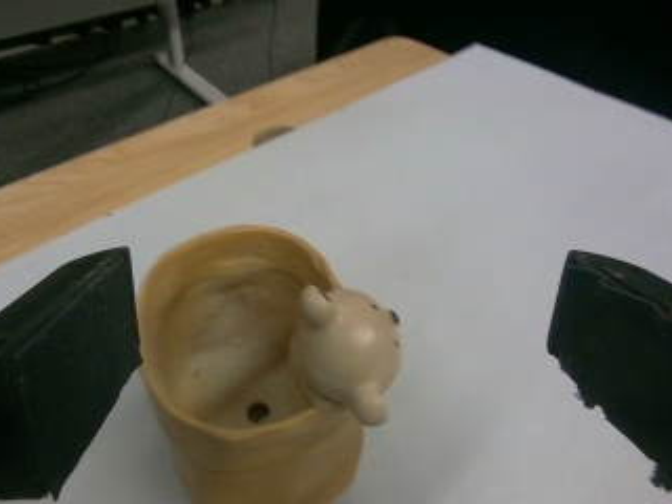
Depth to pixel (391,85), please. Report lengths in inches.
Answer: 16.0 inches.
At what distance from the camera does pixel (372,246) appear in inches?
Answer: 10.6 inches.
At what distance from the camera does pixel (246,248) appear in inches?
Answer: 6.5 inches.
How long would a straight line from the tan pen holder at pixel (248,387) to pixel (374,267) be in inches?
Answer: 4.1 inches.
